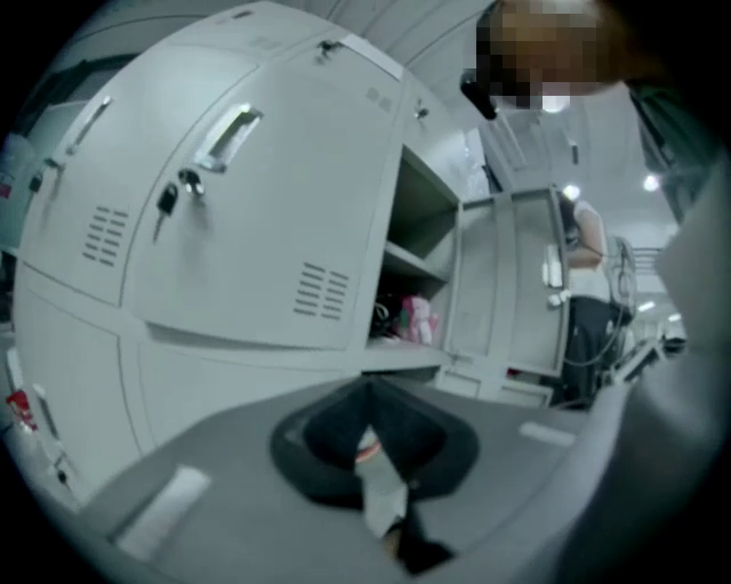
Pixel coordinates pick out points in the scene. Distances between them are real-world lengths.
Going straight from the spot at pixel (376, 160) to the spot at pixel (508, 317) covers 398 millimeters.
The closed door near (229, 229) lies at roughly 151 millimeters from the camera.
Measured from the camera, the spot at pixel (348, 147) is 224 millimeters away.
